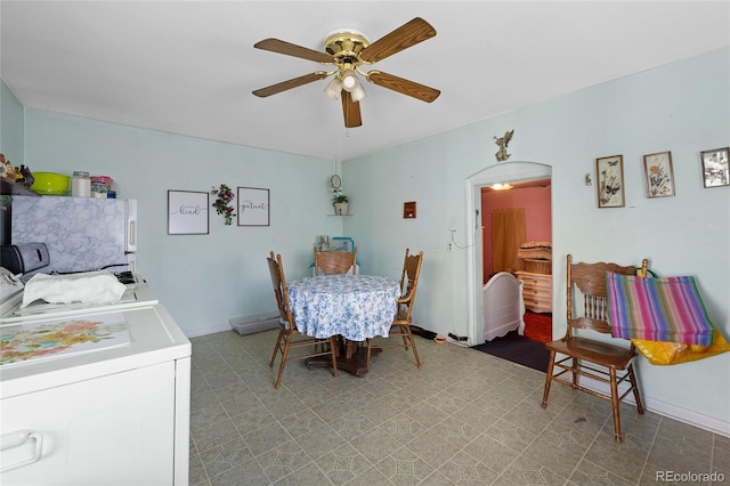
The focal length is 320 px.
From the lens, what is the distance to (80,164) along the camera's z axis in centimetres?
316

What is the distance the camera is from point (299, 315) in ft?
8.63

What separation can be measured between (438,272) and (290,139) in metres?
2.49

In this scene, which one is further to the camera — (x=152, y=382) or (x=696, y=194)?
(x=696, y=194)

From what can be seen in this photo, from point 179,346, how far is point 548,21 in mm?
2370

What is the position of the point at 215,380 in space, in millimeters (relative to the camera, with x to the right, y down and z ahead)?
(-1287, 1180, 2709)

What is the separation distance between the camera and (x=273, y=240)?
14.7 feet

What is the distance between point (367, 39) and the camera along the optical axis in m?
1.89

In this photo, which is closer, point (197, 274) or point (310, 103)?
point (310, 103)

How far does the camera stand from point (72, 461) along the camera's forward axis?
2.65ft

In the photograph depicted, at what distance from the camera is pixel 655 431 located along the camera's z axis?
200cm

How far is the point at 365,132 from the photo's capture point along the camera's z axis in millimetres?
3795

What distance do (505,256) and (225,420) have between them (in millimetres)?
5410

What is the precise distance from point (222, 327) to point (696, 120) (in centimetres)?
483

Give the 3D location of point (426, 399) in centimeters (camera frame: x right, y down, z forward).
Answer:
(46, 119, 238)

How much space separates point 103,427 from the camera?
845 mm

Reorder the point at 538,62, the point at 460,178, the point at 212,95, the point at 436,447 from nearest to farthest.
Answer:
the point at 436,447 < the point at 538,62 < the point at 212,95 < the point at 460,178

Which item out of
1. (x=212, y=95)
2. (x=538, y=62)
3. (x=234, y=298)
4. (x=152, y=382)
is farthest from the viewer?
(x=234, y=298)

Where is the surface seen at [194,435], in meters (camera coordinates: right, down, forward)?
(-1.07, 1.20, 1.97)

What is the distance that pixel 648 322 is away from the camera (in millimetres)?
1996

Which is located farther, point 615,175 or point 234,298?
point 234,298

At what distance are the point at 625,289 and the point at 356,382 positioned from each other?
83.0 inches

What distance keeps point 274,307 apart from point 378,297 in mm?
2331
